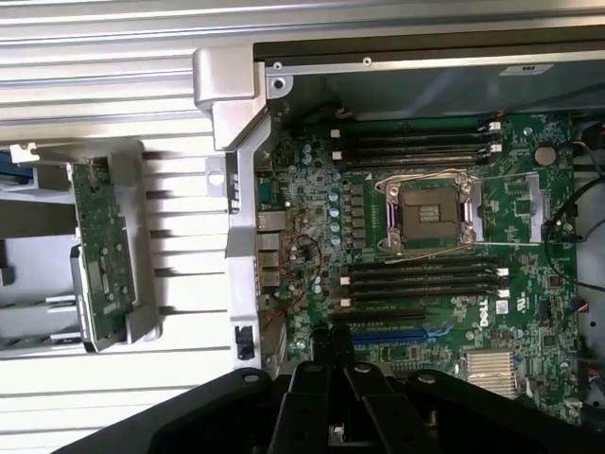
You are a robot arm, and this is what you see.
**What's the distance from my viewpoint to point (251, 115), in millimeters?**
About 211 mm

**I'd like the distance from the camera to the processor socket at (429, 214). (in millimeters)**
About 356 mm

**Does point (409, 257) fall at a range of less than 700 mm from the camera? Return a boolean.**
True

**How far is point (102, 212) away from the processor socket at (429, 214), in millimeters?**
About 298 mm

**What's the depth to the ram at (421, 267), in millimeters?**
About 357 mm

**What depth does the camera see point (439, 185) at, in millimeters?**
About 356 mm

